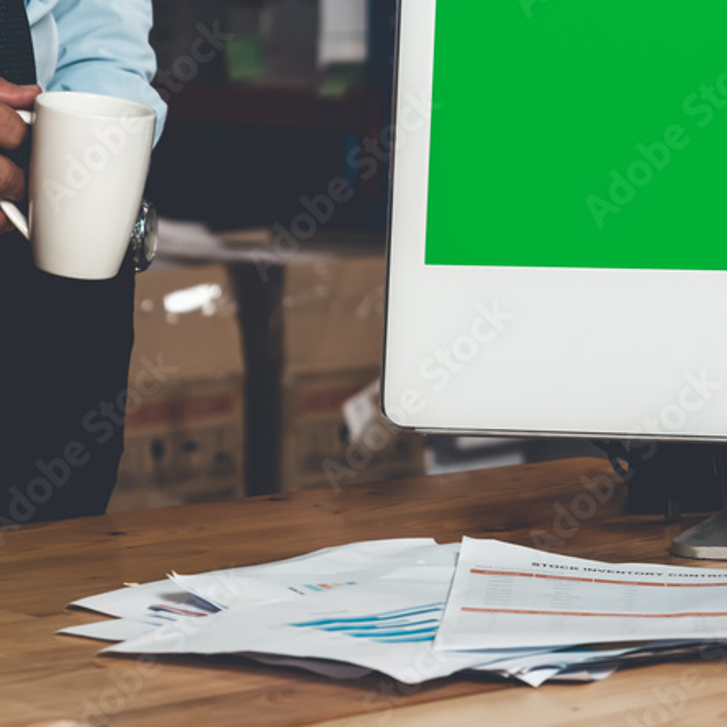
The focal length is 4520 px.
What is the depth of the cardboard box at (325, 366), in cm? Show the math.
Endpoints: (307, 250), (332, 487)
Actual span ≈ 25.8 cm
Span in the image = √((332 − 307)² + (487 − 250)²) = 238 px
Distance from the camera = focal length × actual span ÷ span in the image = 4520 × 25.8 ÷ 238 = 490.0 cm
